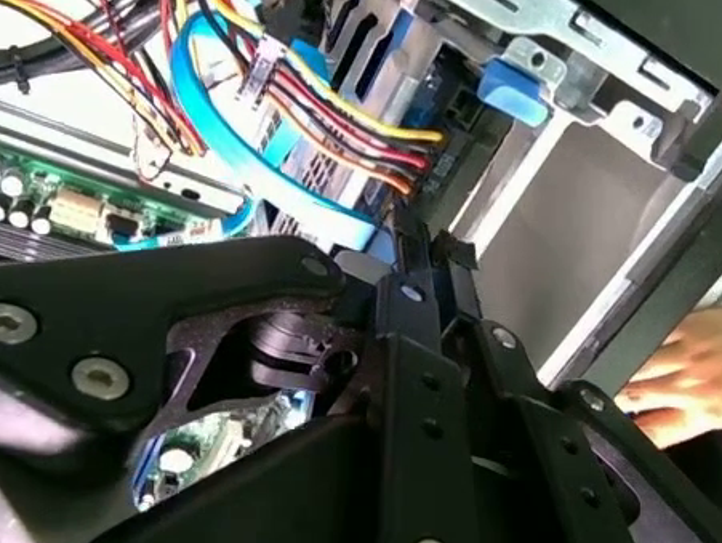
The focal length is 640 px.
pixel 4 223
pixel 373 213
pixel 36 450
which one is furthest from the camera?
pixel 4 223

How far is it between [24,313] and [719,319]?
46.8cm

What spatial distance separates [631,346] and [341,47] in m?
0.140

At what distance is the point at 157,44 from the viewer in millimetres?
240

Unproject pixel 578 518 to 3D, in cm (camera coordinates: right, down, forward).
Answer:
(2.7, 3.1, 7.7)

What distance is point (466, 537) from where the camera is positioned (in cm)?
6.7

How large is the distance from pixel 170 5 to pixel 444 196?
11.5cm

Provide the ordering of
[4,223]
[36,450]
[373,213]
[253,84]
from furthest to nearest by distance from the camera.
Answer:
[4,223] > [373,213] > [253,84] > [36,450]

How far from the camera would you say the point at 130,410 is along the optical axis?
68 mm

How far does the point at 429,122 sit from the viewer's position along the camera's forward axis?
6.37 inches

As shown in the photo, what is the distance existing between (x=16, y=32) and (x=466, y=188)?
0.681 feet

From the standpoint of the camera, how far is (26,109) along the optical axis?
28.0 centimetres

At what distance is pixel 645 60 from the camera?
146 mm

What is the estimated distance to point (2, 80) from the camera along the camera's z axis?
220mm

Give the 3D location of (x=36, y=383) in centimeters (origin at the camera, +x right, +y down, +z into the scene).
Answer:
(-3.3, 1.2, 6.5)

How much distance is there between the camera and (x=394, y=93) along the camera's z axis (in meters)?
0.165

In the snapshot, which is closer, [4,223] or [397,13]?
[397,13]

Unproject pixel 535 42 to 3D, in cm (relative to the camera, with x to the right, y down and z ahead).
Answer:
(4.1, -5.4, 14.9)

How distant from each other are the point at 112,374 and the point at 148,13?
0.596 ft

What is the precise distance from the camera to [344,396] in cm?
10.4

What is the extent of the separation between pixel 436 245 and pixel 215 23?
7.4cm

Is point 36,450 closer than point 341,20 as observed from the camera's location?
Yes

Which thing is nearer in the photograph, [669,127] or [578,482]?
[578,482]
